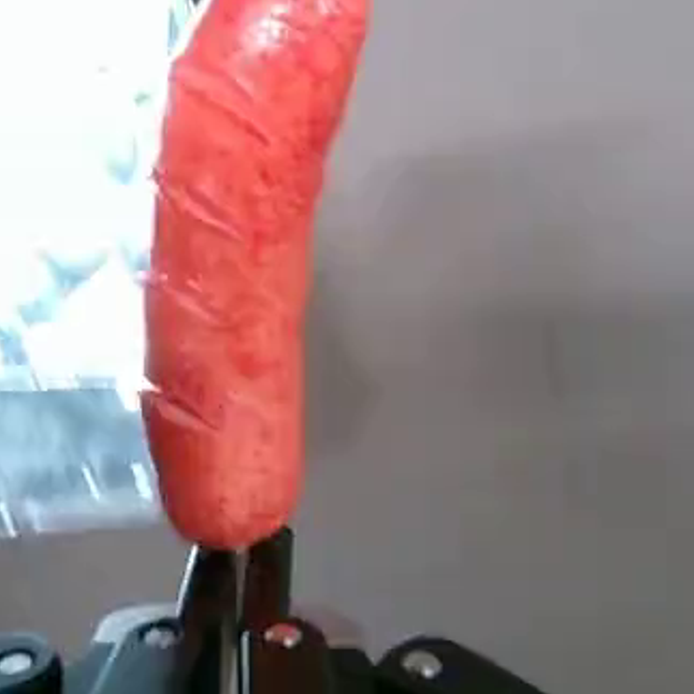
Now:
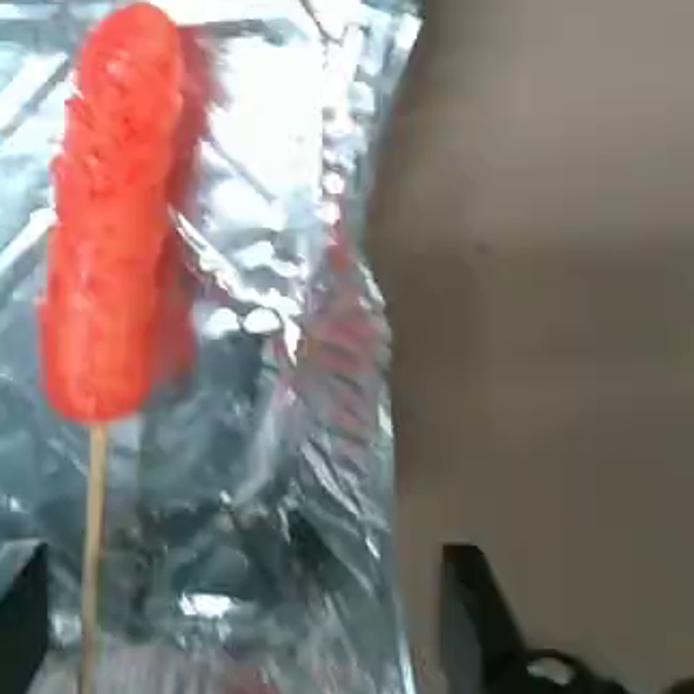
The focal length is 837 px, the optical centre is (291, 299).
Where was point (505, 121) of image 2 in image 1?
out of view
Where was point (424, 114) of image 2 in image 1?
out of view
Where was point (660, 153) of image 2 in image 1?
out of view
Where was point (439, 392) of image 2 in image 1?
hidden
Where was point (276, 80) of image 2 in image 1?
out of view
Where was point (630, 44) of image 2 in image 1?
out of view
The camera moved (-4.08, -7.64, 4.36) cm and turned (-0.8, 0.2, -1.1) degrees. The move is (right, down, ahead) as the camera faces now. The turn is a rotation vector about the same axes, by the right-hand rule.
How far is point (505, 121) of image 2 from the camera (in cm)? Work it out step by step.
Match in image 1: out of view, so can't triangulate
Estimated depth ≈ 20.6 cm
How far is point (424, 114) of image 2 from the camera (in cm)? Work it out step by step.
Match in image 1: out of view, so can't triangulate
Estimated depth ≈ 20.7 cm
